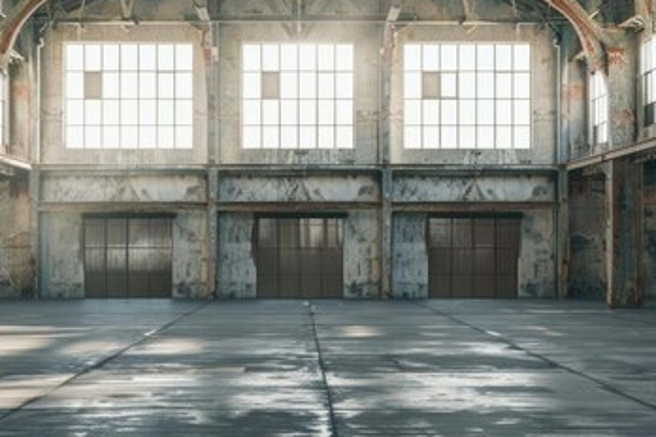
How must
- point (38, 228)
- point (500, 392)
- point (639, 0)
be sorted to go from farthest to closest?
point (38, 228), point (639, 0), point (500, 392)

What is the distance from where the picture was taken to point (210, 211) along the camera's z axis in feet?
119

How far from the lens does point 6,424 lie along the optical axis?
10067mm

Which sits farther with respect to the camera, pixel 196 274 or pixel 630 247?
pixel 196 274

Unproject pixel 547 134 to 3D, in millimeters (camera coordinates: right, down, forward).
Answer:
(6781, -2594, 37394)

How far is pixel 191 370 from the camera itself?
14.8m

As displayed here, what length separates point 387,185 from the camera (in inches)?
1439

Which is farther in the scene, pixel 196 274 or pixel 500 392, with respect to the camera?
pixel 196 274

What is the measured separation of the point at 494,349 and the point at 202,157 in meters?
20.1

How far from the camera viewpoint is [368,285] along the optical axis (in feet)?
122

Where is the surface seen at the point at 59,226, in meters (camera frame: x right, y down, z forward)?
(-8.28, 0.26, 36.97)

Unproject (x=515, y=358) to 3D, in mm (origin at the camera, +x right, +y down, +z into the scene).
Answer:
(2555, 1913, 16540)

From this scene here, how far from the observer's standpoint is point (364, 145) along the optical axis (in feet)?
122

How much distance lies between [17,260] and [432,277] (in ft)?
42.0

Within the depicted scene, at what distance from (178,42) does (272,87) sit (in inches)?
126

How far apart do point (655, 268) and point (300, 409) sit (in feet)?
92.1

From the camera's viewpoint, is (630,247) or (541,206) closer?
(630,247)

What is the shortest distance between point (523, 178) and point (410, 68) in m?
4.83

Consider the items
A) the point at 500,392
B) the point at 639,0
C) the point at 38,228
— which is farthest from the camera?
the point at 38,228

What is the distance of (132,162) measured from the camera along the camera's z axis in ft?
121

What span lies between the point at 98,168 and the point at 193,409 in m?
26.1

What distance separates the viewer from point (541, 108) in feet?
123

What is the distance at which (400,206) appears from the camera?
36878 millimetres
